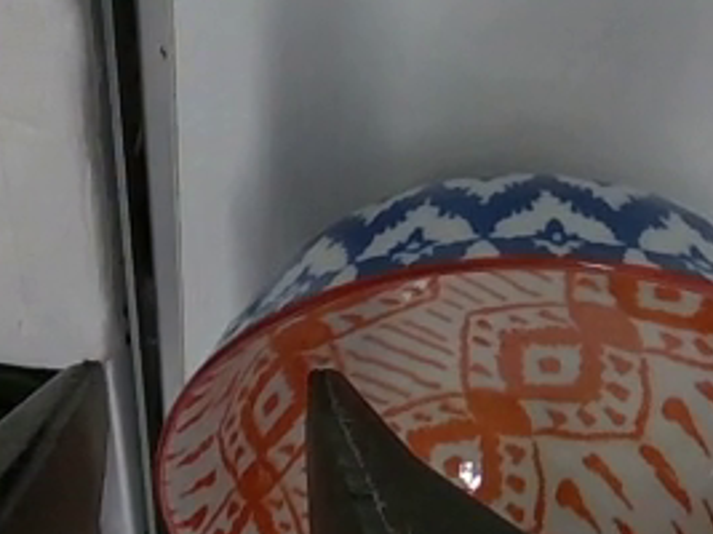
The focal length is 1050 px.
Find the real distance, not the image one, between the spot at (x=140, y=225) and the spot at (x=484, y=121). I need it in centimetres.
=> about 7.3 centimetres
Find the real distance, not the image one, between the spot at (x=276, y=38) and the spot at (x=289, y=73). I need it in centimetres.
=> about 0.7 centimetres
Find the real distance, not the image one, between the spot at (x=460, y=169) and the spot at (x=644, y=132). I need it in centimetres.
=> about 3.1 centimetres
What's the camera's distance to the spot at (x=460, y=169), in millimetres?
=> about 189 millimetres
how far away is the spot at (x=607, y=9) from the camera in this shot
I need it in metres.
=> about 0.165 metres
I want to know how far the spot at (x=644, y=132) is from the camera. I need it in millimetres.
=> about 180 millimetres
